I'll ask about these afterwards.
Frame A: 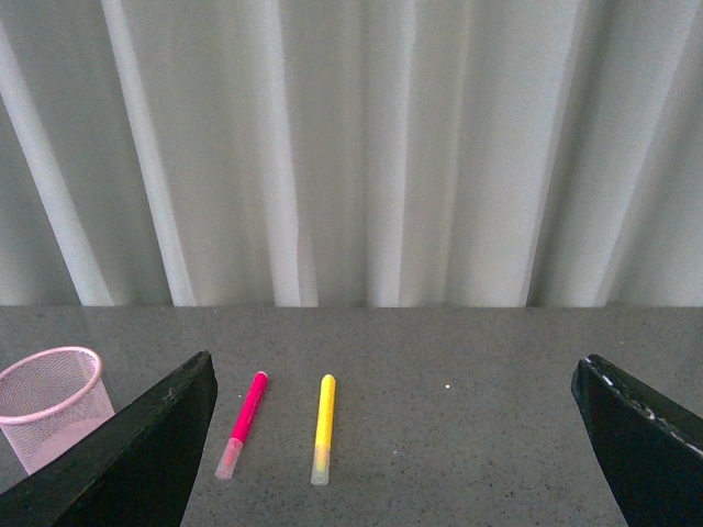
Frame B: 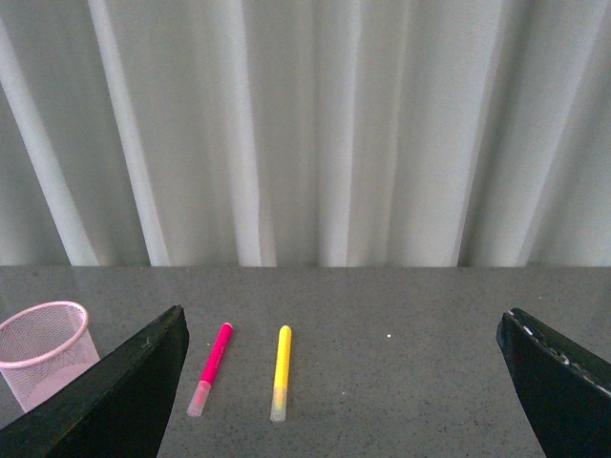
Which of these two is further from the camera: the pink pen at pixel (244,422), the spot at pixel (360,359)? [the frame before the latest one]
The spot at pixel (360,359).
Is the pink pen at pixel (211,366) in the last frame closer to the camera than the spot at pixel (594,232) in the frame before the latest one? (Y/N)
Y.
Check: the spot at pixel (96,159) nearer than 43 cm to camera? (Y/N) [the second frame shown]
N.
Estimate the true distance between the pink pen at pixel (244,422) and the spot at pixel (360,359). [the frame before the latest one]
16.5 cm.
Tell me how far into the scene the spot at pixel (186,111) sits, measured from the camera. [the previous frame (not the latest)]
53.0 cm.
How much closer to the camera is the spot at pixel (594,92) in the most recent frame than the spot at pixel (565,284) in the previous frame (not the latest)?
14.1 cm.
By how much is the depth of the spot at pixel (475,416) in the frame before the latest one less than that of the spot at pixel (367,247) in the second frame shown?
20.8 cm.
